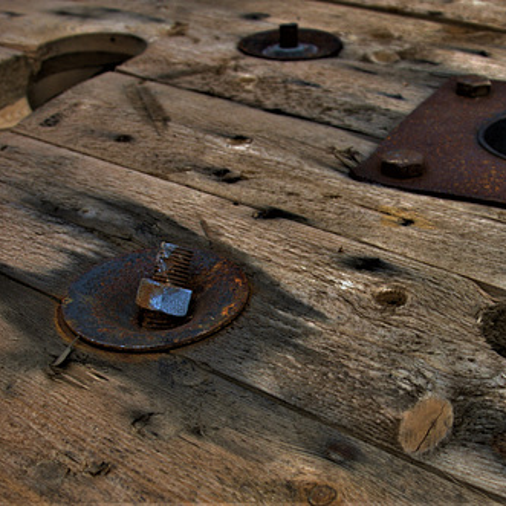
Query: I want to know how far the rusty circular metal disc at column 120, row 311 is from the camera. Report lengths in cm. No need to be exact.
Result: The depth is 48 centimeters.
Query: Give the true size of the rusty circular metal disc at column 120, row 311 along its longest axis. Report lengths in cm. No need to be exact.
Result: around 9 centimeters
